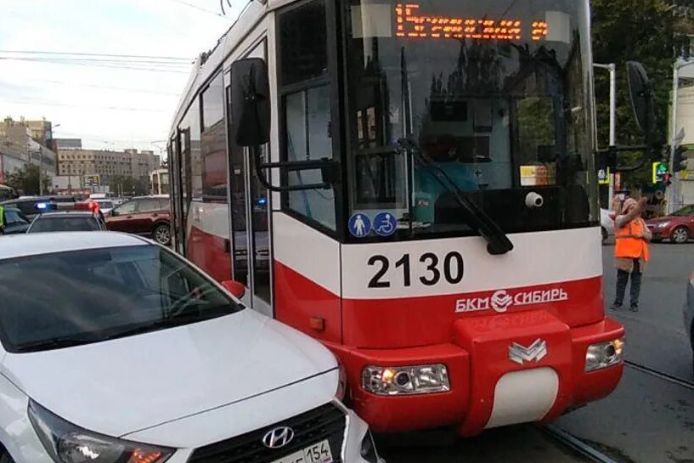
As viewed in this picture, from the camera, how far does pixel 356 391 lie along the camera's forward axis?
3835mm

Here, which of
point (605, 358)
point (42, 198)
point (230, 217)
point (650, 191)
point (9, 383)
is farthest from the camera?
point (42, 198)

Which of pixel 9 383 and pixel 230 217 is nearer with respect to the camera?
pixel 9 383

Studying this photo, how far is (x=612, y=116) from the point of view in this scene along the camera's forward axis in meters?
11.3

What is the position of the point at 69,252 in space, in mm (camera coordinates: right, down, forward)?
(-1835, 140, 4498)

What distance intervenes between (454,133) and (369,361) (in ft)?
4.61

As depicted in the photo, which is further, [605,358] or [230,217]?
[230,217]

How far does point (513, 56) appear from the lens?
427 cm

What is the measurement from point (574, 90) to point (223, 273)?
337 centimetres

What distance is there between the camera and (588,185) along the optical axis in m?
4.46

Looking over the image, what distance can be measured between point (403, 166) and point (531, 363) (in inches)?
51.8

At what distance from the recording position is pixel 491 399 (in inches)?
150

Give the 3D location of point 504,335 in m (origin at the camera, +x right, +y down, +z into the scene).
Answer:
(0.87, 0.58, 3.86)

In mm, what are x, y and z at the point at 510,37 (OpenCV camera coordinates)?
(976, -1152, 4258)

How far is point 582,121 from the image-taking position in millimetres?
4498

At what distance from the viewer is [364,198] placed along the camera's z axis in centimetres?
393

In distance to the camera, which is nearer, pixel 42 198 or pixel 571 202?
pixel 571 202

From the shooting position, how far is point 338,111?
156 inches

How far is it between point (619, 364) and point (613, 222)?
678 centimetres

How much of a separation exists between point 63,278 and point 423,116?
241cm

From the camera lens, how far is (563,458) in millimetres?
4633

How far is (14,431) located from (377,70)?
263cm

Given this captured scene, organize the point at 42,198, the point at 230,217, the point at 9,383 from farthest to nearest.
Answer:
the point at 42,198 > the point at 230,217 > the point at 9,383
